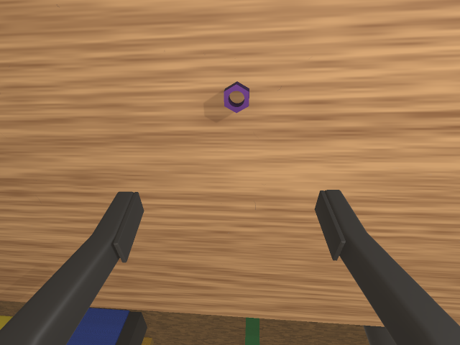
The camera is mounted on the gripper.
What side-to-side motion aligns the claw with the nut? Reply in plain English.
0.4 centimetres right to line up with the nut.

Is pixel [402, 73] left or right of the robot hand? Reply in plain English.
right

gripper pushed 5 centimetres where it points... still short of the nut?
yes

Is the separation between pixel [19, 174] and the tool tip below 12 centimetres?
no

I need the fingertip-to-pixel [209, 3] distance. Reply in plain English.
Something like 14.5 centimetres.

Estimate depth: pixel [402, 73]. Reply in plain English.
It's 18.7 centimetres away.

